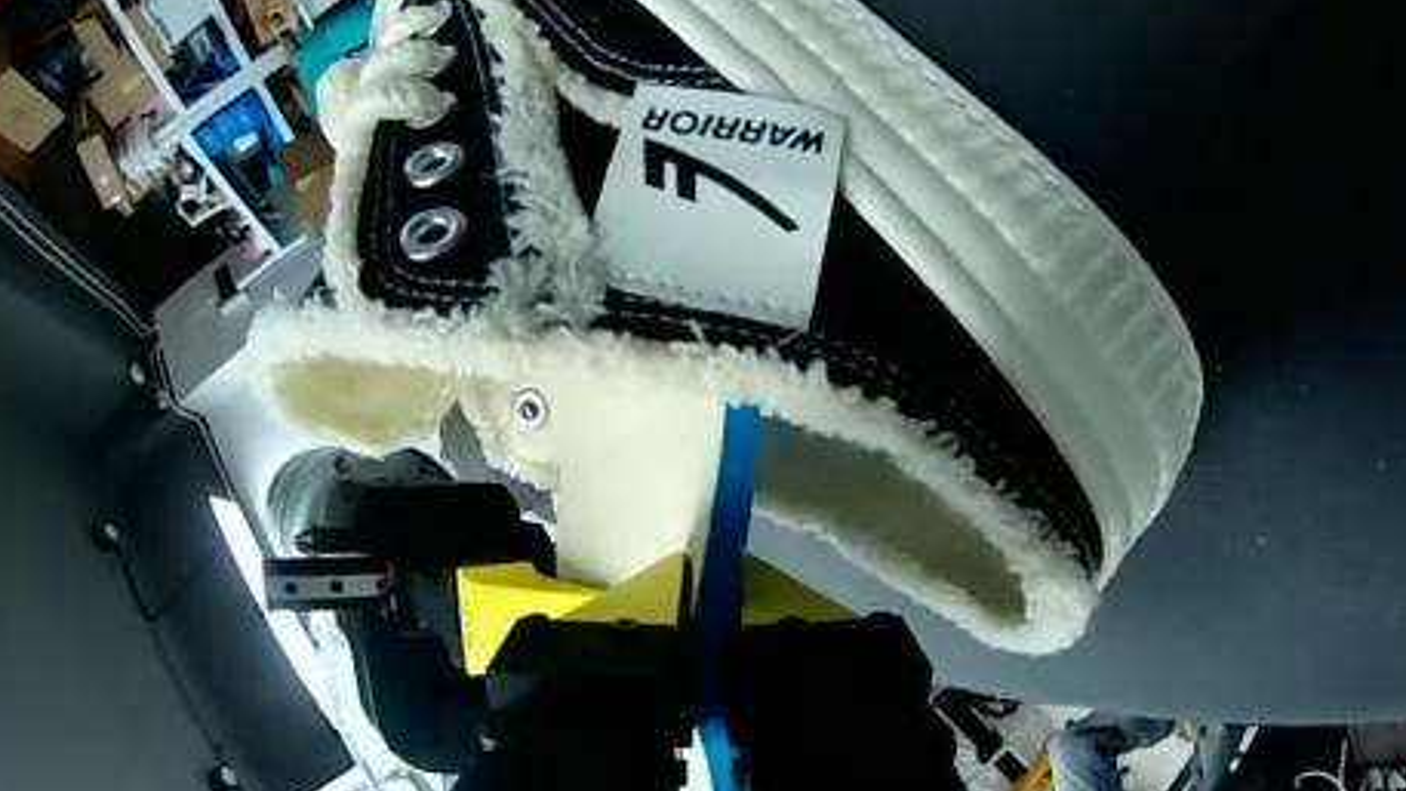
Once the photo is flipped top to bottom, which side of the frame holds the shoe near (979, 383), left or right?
right
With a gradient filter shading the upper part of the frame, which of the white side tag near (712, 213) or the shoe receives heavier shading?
the white side tag
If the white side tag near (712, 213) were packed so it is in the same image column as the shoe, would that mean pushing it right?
yes
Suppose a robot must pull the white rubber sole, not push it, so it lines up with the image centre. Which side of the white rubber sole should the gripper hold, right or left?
left
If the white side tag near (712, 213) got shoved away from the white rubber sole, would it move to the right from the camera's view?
no
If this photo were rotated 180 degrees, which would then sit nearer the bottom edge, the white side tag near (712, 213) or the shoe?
the white side tag
